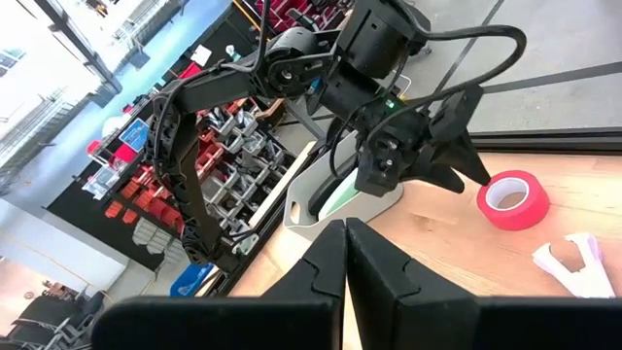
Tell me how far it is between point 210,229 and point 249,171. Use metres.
Taking depth into account, point 210,229 and point 249,171 are 1.817 metres apart.

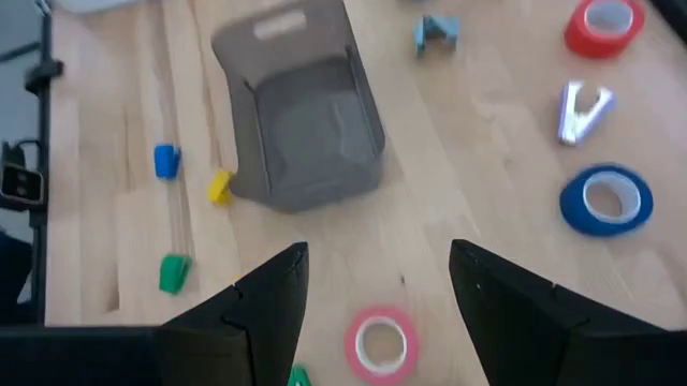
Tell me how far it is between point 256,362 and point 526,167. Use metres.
Taking depth into account, point 256,362 and point 526,167 are 0.335 metres apart.

